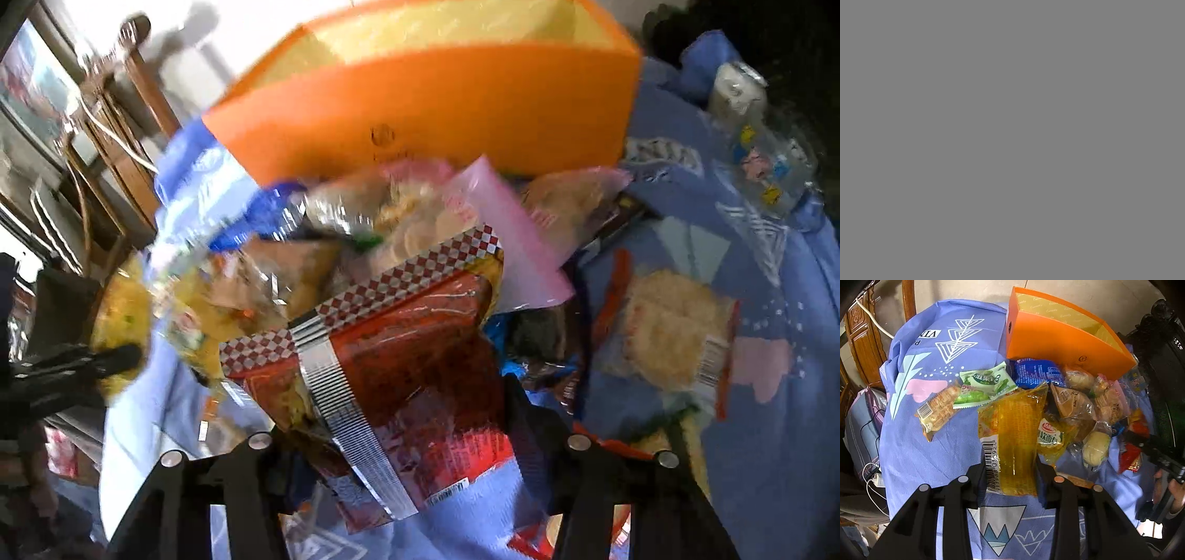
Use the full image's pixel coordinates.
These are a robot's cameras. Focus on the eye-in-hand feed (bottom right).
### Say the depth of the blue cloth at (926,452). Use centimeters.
16.9 centimeters

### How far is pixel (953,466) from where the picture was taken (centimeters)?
17.1 centimeters

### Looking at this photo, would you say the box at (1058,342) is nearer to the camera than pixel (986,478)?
no

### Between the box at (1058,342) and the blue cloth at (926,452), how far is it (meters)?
0.289 meters

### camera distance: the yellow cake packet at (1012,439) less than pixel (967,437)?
yes

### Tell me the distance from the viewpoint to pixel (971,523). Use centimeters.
14.5 centimeters

